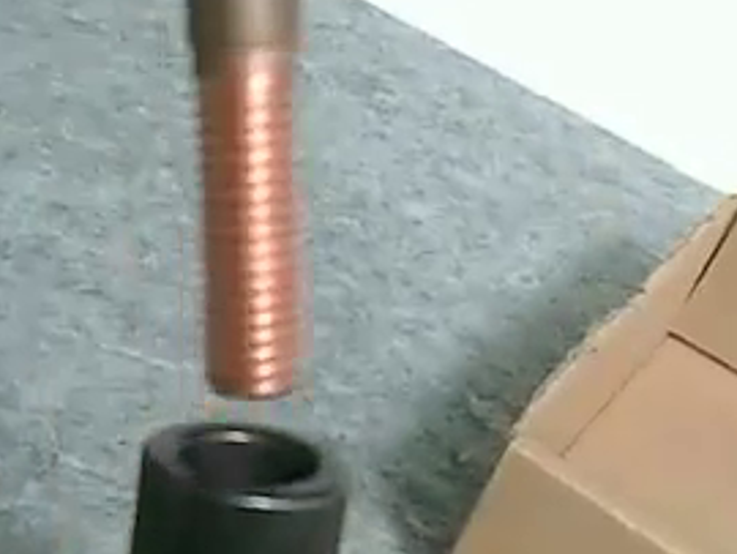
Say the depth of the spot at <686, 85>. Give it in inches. Roughly 18.0 inches
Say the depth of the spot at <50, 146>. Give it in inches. Roughly 14.0 inches
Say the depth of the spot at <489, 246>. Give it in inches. Roughly 15.1 inches
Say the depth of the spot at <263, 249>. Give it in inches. Roughly 4.1 inches
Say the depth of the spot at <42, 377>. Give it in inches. Roughly 11.0 inches
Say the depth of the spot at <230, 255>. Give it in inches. Roughly 4.1 inches
